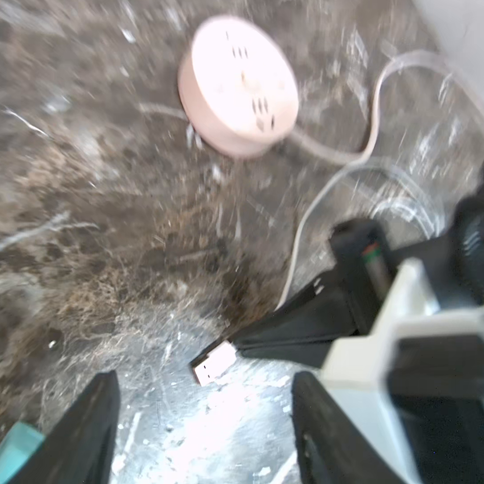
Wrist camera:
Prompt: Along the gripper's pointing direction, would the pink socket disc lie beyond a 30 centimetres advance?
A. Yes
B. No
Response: B

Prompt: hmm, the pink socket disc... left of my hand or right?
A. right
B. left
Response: A

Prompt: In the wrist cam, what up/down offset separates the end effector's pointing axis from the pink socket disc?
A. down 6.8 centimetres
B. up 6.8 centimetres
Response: B

